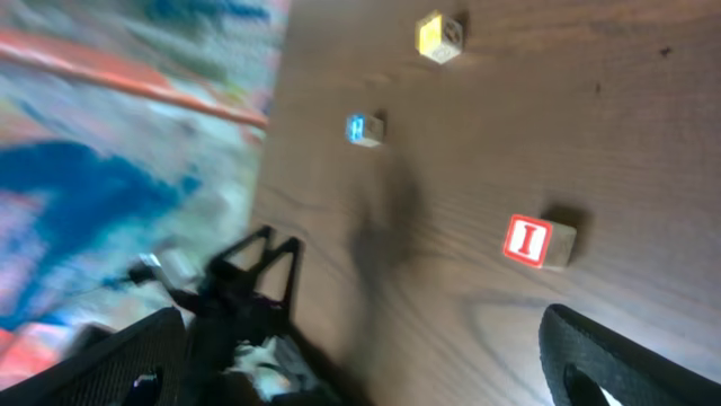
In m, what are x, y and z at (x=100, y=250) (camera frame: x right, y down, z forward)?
(-0.639, 0.124, 0.903)

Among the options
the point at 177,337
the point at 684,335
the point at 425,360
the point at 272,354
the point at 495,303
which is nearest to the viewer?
the point at 177,337

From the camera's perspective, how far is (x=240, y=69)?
105.4 cm

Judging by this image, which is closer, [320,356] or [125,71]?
[320,356]

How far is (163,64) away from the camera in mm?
951

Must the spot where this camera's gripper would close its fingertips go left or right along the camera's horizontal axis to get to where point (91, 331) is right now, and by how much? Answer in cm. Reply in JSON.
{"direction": "left", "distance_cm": 21.9}

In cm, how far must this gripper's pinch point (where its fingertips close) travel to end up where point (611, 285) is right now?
20.0

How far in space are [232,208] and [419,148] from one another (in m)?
0.81

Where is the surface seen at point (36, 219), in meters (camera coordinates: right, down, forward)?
(-0.738, 0.042, 0.833)

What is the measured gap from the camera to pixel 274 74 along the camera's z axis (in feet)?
2.77

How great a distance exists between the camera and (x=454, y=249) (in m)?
0.33

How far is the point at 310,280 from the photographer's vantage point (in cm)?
55.6

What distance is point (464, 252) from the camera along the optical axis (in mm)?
318

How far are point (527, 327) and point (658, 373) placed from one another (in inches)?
8.70

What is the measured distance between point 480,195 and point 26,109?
101.1 cm

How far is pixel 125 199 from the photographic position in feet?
3.04

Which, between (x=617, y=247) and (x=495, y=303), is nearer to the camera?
(x=617, y=247)

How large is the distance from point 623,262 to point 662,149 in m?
0.07

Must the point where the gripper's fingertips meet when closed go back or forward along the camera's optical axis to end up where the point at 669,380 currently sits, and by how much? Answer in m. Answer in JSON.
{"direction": "back", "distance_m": 0.035}

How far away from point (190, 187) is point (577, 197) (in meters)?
0.97

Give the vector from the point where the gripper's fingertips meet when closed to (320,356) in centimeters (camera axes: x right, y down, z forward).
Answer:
(-5.0, 18.0, 40.9)

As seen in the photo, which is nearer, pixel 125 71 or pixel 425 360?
pixel 425 360

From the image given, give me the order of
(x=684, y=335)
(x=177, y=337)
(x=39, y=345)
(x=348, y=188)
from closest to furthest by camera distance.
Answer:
(x=177, y=337) < (x=684, y=335) < (x=348, y=188) < (x=39, y=345)

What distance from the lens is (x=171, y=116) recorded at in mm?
973

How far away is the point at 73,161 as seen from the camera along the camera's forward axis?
0.87 meters

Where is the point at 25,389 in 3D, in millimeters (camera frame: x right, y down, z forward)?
(-55, 31, 60)

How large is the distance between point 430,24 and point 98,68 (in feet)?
2.93
